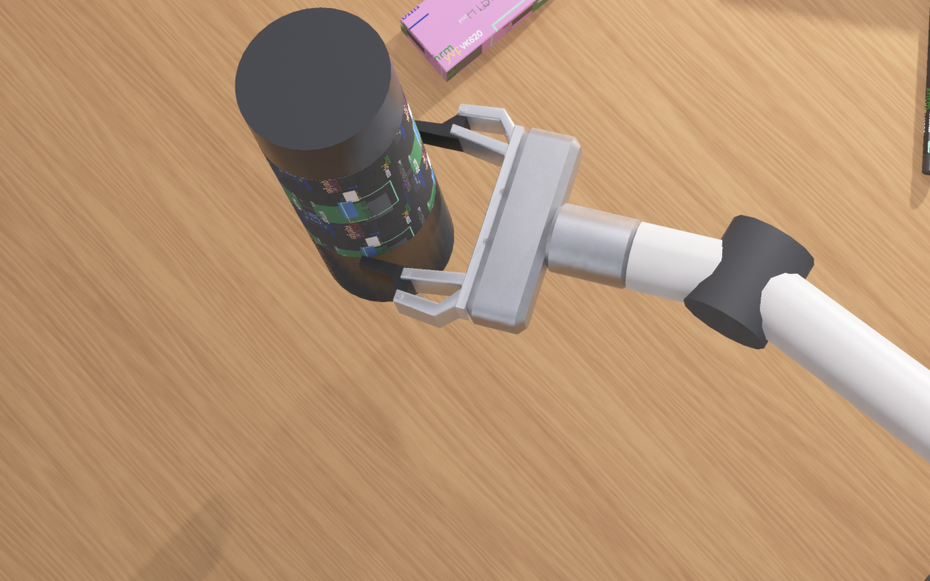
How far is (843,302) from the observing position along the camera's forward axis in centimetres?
144.4

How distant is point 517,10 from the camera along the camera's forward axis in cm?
146.1

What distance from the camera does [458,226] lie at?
4.777 feet

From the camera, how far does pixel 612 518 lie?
4.640ft

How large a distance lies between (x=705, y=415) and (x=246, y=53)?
480mm

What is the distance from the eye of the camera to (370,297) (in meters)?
1.300

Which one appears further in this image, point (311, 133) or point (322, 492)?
point (322, 492)

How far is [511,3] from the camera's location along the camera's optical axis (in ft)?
4.798

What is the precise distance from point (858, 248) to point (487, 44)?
1.008ft

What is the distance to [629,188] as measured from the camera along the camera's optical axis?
4.794ft

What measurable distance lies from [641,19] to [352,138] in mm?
454

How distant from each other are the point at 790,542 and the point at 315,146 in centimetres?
51.3

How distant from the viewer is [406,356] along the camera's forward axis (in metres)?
1.437

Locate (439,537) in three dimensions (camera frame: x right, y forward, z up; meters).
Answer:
(-0.018, 1.412, -0.174)

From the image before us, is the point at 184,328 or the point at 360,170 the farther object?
the point at 184,328

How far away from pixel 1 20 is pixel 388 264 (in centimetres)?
44.0

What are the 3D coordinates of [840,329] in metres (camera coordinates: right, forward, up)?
(0.214, 1.142, -0.022)

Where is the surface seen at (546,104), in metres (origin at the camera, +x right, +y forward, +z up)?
(0.059, 1.474, 0.137)

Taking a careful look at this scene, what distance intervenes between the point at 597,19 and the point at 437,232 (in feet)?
0.977

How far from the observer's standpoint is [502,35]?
1.478 metres

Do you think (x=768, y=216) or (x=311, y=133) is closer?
(x=311, y=133)
